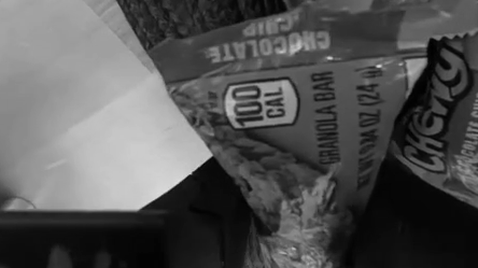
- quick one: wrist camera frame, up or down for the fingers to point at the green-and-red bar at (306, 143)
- Shift up.
